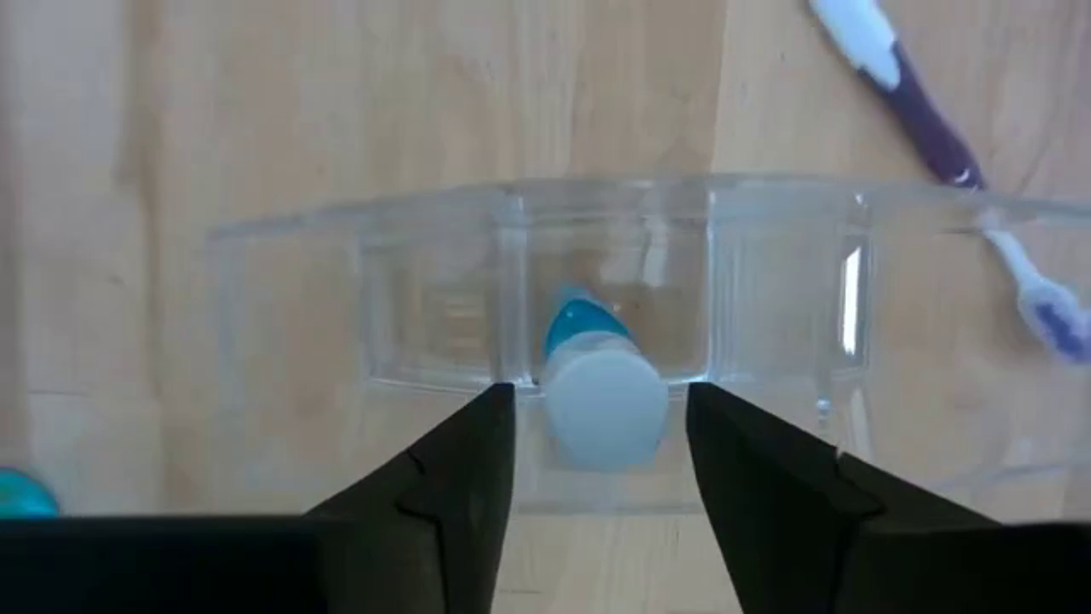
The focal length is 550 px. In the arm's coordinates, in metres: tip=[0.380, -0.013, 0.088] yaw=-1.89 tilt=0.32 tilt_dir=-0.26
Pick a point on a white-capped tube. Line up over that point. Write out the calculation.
White-capped tube: at (600, 396)
Spot straight below the gripper: (601, 401)
Offset right in the picture ≈ -0.001 m
Offset up in the picture ≈ 0.002 m
Picture right, in the arm's axes = (cos(yaw), sin(yaw)) = (cos(-1.89), sin(-1.89)) = (-0.314, -0.949)
Picture up, in the arm's axes = (-sin(yaw), cos(yaw)) = (0.949, -0.314)
Move = offset right × picture right + offset up × picture up = -0.001 × (-0.314, -0.949) + 0.002 × (0.949, -0.314) = (0.002, 0.000) m
Goal = tip + move = (0.380, -0.013) + (0.002, 0.000) = (0.382, -0.013) m
Length of the move = √(0.002² + 0.000²) = 0.002 m
Already lined up (within 0.02 m)? 0.002 < 0.02, so yes
